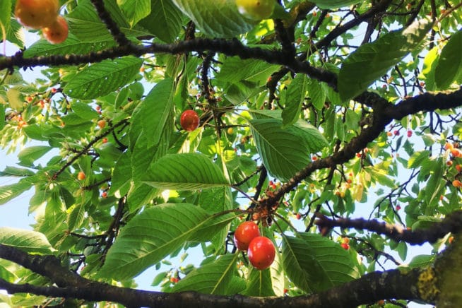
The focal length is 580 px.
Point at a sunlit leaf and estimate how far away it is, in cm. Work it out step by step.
Position in the image: (151, 239)
Edge pixels: (100, 273), (199, 208)
Size in pixels = √((199 − 100)² + (273 − 208)²) = 118 px
True size ≈ 7.6 cm
Depth = focal length × true size ÷ size in pixels = 580 × 7.6 ÷ 118 = 37.4 cm
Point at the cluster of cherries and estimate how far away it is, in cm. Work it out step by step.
Position in the image: (254, 245)
Edge pixels: (239, 224), (270, 265)
Size in pixels = √((270 − 239)² + (265 − 224)²) = 51 px
True size ≈ 3.3 cm
Depth = focal length × true size ÷ size in pixels = 580 × 3.3 ÷ 51 = 37.5 cm
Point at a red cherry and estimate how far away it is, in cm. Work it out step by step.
Position in the image: (261, 252)
Edge pixels: (261, 237), (261, 269)
Size in pixels = 269 − 237 = 32 px
True size ≈ 2.1 cm
Depth = focal length × true size ÷ size in pixels = 580 × 2.1 ÷ 32 = 38.1 cm
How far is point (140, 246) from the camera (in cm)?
37.0
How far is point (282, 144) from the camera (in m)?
0.461
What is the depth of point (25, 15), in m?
0.310
